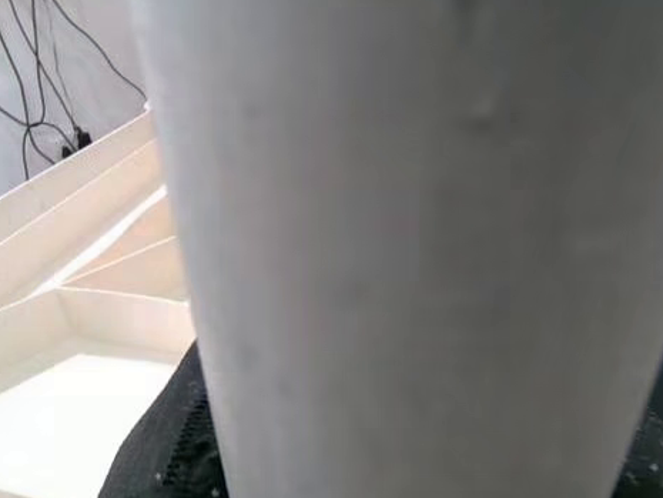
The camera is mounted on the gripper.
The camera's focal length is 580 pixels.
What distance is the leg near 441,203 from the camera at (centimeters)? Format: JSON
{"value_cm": 4.5}
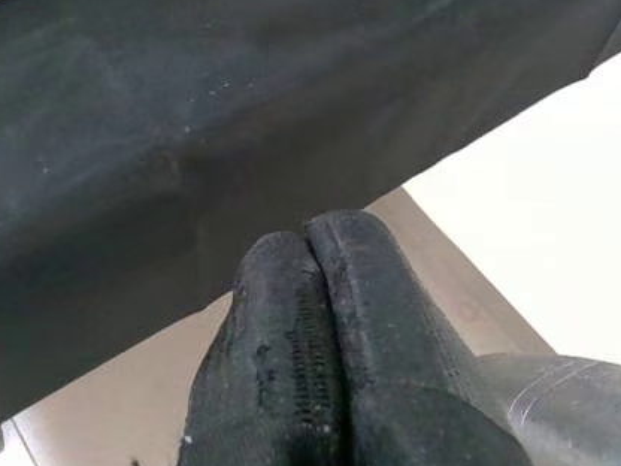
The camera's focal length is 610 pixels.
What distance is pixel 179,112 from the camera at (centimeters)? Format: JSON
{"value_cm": 20.6}
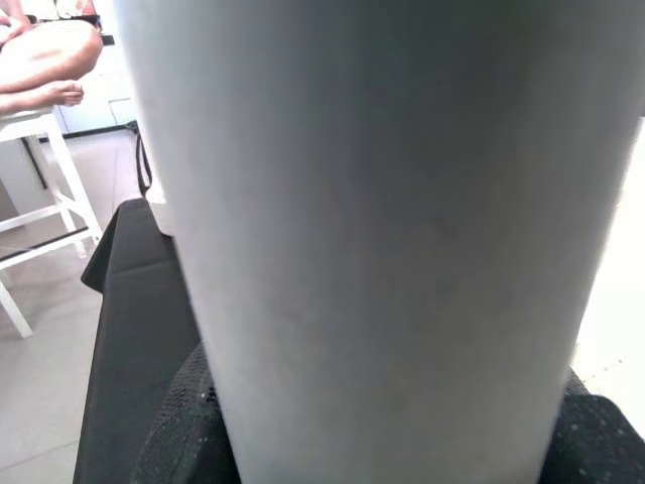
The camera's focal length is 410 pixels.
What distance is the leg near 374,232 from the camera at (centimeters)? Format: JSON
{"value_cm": 4.5}
